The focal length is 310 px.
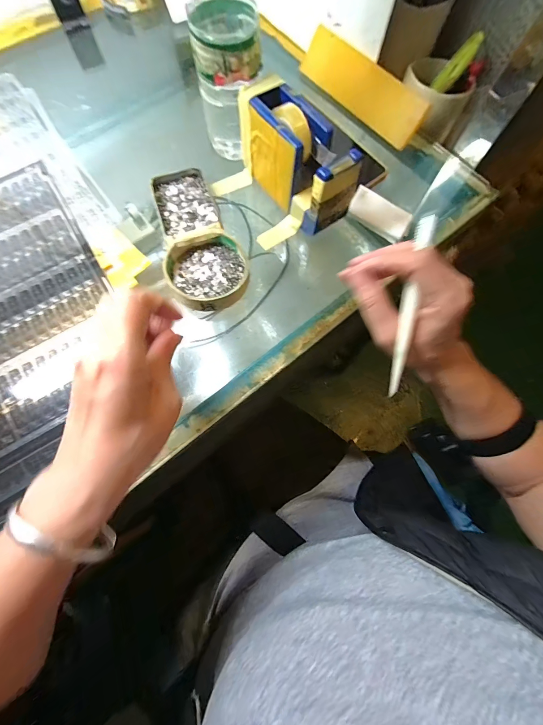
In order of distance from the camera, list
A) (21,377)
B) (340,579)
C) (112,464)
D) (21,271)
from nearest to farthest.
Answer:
1. (112,464)
2. (340,579)
3. (21,377)
4. (21,271)

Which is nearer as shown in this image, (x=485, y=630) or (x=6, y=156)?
(x=485, y=630)

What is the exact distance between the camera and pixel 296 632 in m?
0.206

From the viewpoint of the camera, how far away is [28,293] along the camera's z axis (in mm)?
299

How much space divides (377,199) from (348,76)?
20.5 centimetres

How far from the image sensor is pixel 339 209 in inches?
12.12

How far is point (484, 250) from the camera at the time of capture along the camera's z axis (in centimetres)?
63.1

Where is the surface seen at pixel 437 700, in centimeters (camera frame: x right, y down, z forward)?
(8.4, 16.9, 15.6)

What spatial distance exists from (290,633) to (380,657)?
0.188ft

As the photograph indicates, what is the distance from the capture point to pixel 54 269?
1.009ft

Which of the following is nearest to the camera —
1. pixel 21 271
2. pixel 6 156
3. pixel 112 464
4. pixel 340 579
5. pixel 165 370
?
pixel 112 464

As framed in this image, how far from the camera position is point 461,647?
0.171 metres

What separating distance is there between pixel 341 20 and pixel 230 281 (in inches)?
14.46

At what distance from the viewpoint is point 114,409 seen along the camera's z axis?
0.546 feet

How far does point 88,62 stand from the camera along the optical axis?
490 millimetres

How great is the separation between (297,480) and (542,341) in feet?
3.051

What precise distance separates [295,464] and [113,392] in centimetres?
32.3

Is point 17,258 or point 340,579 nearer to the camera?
point 340,579

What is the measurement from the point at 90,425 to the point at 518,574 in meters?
0.260

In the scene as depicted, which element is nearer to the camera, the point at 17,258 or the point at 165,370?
the point at 165,370

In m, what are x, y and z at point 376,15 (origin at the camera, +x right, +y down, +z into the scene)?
(0.117, -0.387, 0.337)

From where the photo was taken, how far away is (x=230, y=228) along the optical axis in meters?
0.538

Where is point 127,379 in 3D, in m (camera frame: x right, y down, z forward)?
(-0.079, 0.009, 0.167)
